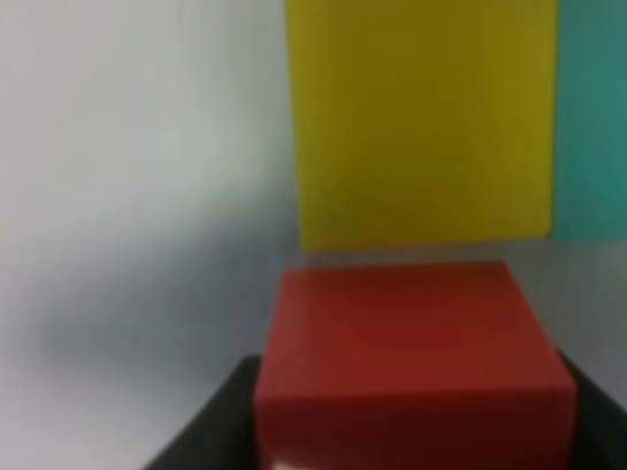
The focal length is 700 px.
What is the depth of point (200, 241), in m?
0.14
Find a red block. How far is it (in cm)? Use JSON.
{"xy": [407, 375], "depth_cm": 10.0}
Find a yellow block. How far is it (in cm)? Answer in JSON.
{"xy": [422, 74], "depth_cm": 11.4}
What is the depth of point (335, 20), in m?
0.11
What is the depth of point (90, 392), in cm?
14.8
